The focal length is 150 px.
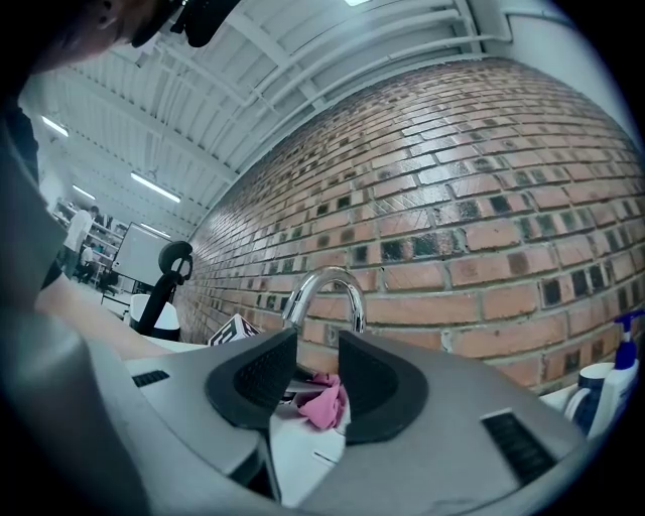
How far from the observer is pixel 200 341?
75.9cm

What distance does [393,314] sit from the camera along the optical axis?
0.850ft

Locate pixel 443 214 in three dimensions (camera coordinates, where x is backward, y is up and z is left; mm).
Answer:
(-259, 89, -266)

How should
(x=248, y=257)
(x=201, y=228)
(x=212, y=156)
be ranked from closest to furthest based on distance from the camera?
(x=248, y=257)
(x=212, y=156)
(x=201, y=228)

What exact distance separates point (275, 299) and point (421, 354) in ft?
1.49

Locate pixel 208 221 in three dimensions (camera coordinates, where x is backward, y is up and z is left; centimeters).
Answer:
(-209.4, 56.7, 175.8)

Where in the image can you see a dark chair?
(173, 273)

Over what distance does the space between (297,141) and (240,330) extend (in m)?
1.23

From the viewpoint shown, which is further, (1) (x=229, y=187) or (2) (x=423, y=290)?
(1) (x=229, y=187)

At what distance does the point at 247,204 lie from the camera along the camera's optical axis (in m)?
1.02

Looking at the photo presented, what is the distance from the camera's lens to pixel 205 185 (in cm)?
242.0

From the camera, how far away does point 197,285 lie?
1182 mm

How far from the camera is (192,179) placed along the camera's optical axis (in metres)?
2.24

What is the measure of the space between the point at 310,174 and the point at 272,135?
4.016ft

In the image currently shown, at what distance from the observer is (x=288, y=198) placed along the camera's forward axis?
0.67 m

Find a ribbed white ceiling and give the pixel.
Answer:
[303, 72]

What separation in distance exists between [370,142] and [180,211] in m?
4.63

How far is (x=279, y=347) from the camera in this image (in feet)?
0.28

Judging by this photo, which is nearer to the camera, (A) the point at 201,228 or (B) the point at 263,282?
(B) the point at 263,282
